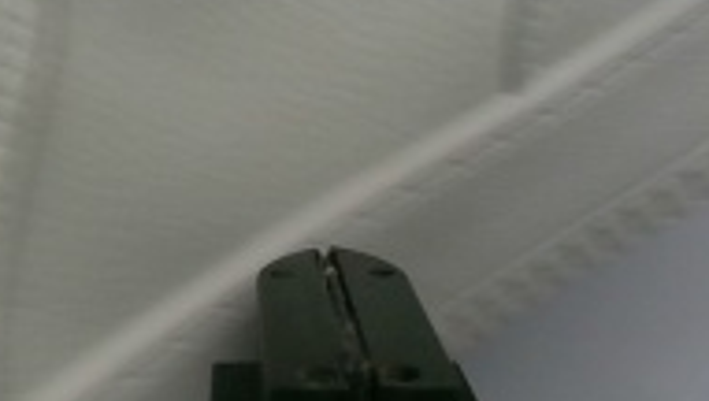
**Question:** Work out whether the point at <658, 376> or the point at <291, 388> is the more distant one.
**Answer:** the point at <658, 376>

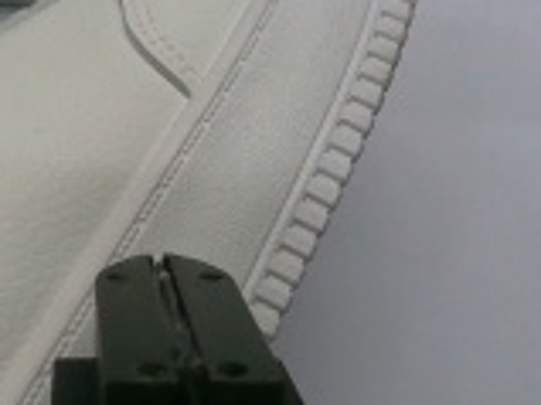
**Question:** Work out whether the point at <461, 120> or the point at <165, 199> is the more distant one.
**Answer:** the point at <461, 120>

